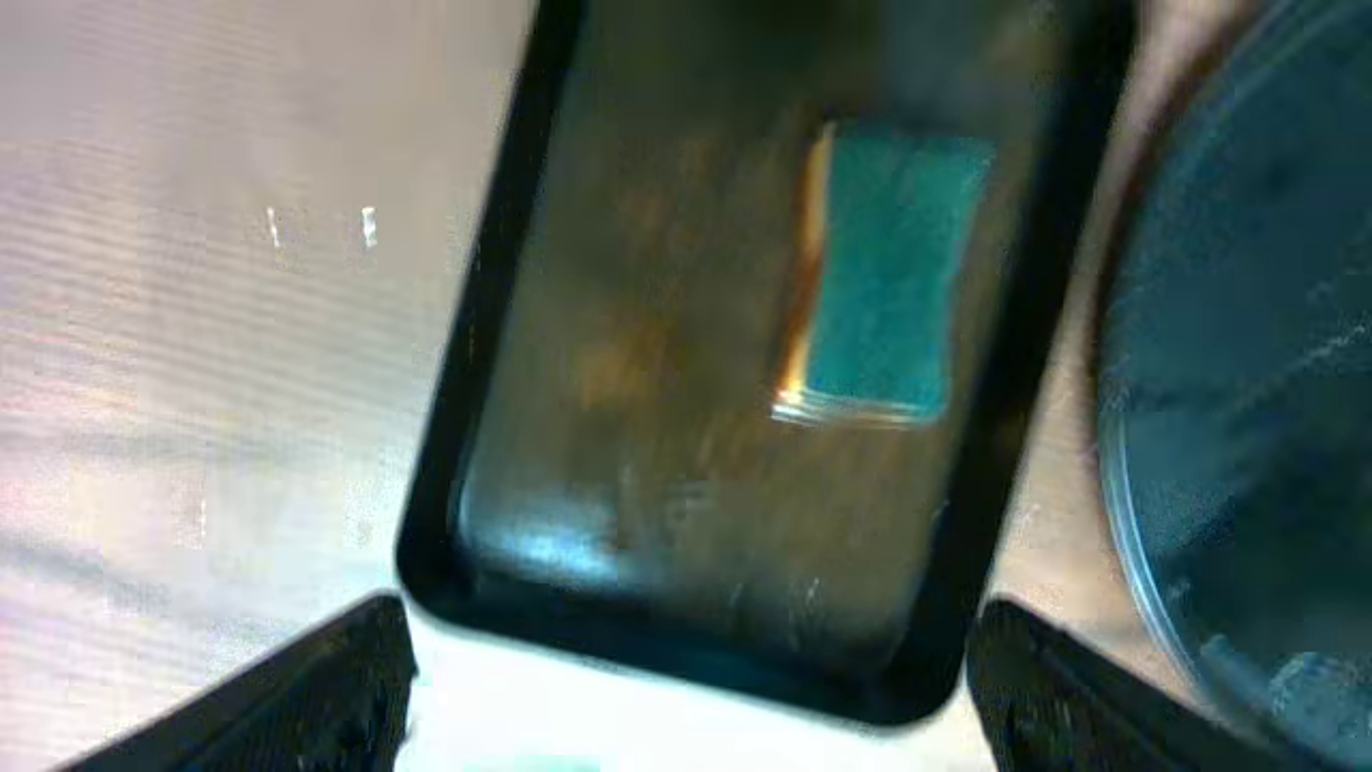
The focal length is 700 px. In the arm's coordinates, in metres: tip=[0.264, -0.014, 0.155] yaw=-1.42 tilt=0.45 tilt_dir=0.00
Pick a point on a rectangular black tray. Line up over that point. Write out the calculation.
Rectangular black tray: at (541, 612)
Where the gripper would land: (655, 476)
Offset right in the picture ≈ -0.041 m
Offset up in the picture ≈ -0.049 m
Picture right, in the arm's axes = (cos(yaw), sin(yaw)) = (cos(-1.42), sin(-1.42)) = (0.150, -0.989)
Picture up, in the arm's axes = (-sin(yaw), cos(yaw)) = (0.989, 0.150)
Move = offset right × picture right + offset up × picture up = -0.041 × (0.150, -0.989) + (-0.049) × (0.989, 0.150) = (-0.055, 0.033) m
Goal = tip + move = (0.264, -0.014) + (-0.055, 0.033) = (0.209, 0.019) m
Distance to move = √((-0.055)² + 0.033²) = 0.064 m
Lined up before the move (within 0.02 m)? 0.064 ≥ 0.02, so no
